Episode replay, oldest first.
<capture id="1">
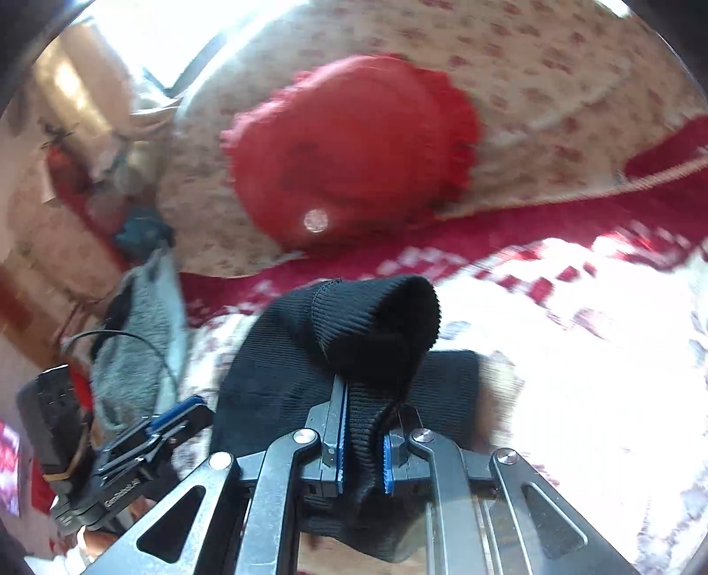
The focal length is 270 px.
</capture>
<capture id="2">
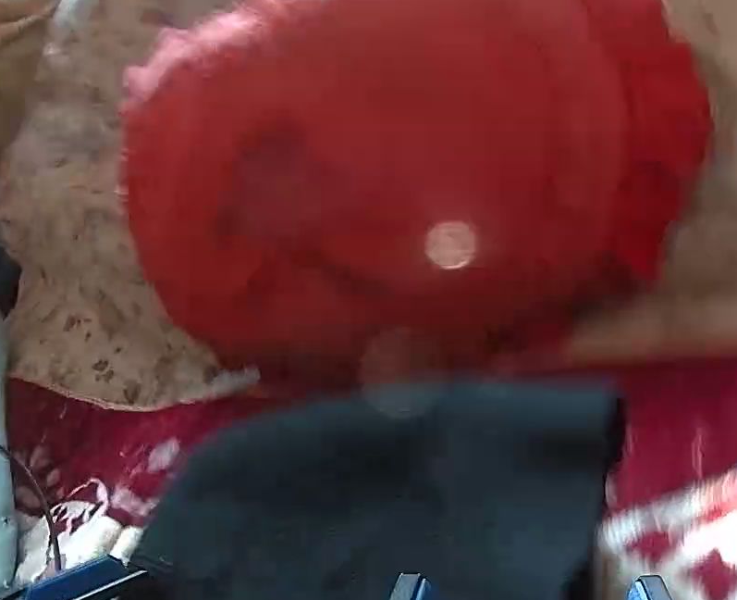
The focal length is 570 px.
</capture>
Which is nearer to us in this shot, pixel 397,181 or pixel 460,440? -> Pixel 460,440.
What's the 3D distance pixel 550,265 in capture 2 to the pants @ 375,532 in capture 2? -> Around 19.5 cm.
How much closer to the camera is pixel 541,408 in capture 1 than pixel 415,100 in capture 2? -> 15.6 cm.
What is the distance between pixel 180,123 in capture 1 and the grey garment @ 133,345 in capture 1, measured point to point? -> Around 61.4 cm.
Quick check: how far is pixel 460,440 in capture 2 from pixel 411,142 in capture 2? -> Around 18.2 cm.
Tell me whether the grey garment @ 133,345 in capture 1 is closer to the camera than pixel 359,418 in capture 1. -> Nope.
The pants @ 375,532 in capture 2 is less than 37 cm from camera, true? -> Yep.
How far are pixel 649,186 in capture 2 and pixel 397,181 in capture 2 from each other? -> Around 14.2 cm.
